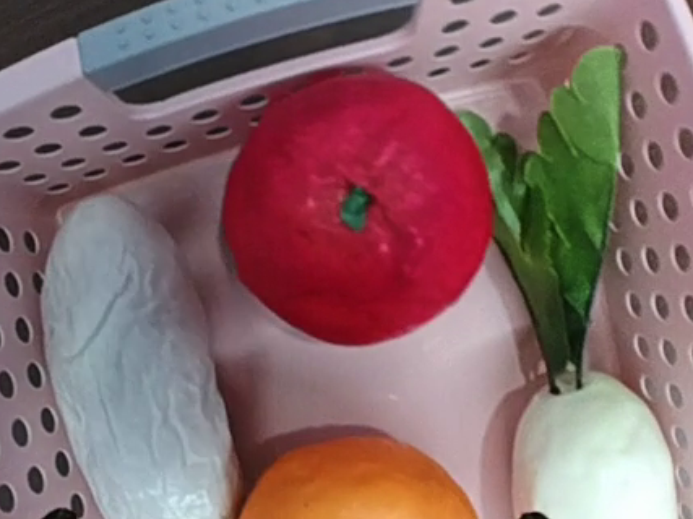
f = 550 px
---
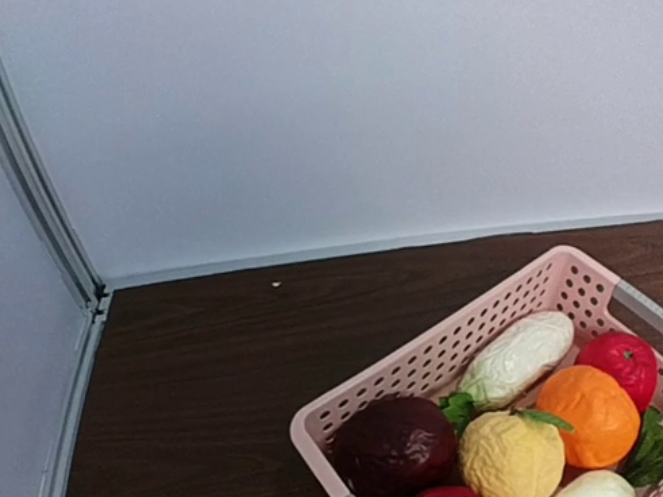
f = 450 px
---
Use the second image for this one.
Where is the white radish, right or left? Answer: Right
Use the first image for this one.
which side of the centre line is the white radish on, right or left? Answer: Left
